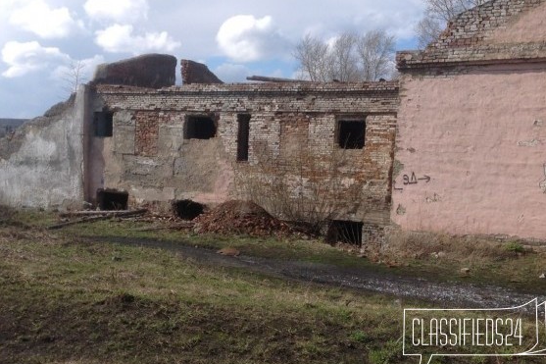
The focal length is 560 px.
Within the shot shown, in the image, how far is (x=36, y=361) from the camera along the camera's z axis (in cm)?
430

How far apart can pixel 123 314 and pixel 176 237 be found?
662 cm

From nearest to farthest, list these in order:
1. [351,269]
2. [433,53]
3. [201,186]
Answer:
[351,269] → [433,53] → [201,186]

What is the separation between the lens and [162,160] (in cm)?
1492

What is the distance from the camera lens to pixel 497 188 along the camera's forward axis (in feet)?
34.1

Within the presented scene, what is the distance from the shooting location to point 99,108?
52.3 feet

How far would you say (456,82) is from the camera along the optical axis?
10656mm

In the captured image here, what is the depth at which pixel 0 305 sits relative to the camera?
5.27m

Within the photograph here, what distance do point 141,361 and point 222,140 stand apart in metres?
10.1

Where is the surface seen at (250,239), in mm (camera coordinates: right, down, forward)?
(-471, 1206, 11604)

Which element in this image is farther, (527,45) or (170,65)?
(170,65)

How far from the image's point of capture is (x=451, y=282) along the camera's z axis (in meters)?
8.23

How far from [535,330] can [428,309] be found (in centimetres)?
117

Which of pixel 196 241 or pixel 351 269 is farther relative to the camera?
pixel 196 241

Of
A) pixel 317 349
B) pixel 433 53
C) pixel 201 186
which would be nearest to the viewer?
pixel 317 349

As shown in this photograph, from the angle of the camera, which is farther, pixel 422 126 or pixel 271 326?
pixel 422 126

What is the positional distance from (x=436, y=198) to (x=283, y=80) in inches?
248

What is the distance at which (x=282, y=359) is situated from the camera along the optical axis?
4440 mm

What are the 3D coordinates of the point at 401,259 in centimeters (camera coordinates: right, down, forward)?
(227, 137, 988)

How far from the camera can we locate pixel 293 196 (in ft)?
43.1

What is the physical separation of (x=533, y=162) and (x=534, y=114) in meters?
0.86

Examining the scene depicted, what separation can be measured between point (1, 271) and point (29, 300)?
4.55ft

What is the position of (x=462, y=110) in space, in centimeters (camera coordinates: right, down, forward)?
(357, -135, 1062)
